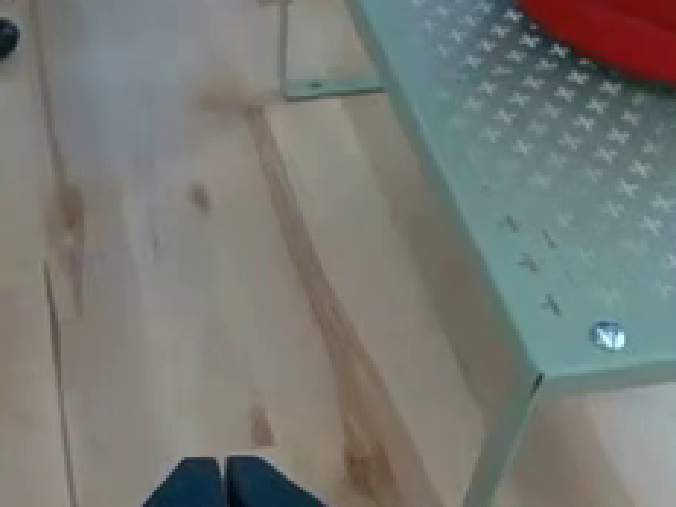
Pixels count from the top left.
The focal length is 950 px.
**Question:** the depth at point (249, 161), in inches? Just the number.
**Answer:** 20.3

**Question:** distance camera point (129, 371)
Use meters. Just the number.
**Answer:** 0.411

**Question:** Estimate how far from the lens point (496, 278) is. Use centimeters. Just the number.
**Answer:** 28.6

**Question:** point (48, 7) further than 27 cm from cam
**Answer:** Yes

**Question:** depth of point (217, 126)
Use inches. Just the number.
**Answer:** 21.0

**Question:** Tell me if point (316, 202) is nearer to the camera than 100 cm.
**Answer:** Yes

